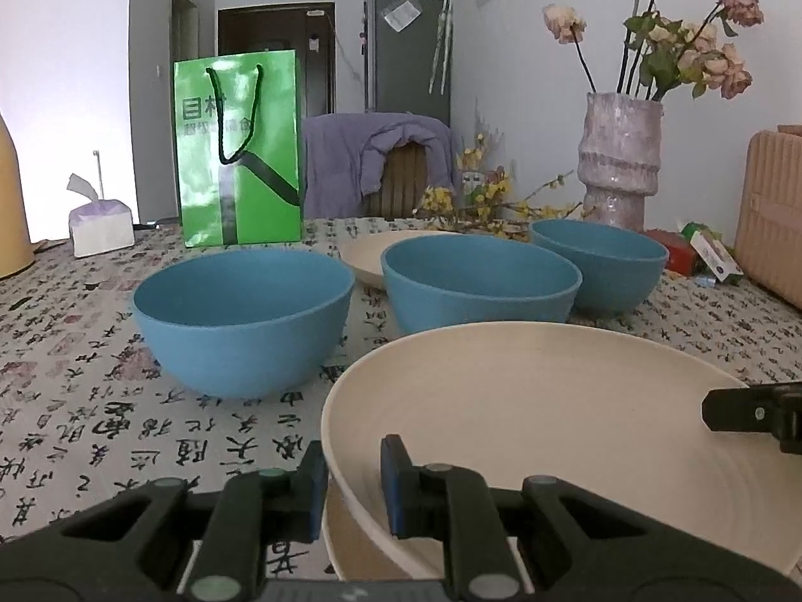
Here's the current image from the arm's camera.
Q: Compared to the green paper bag located at <242, 173>, does the cream plate located at <512, 401> lie to the left or the right in this wrist-camera image?
A: right
Q: To reach the cream plate located at <512, 401> in this image, which way should the blue dish located at <210, 308> go vertically?
A: down
Q: To get the blue dish located at <210, 308> over to the tissue box located at <101, 225>, would it have to move closer to the camera or farther from the camera?
A: farther
Q: The cream plate located at <512, 401> is the target. Does the tissue box located at <101, 225> need to go farther from the camera or closer to it to reach it? Answer with one word.
A: closer
Q: Compared with the green paper bag located at <242, 173>, is the blue dish located at <210, 308> farther from the camera or closer to it?
A: closer
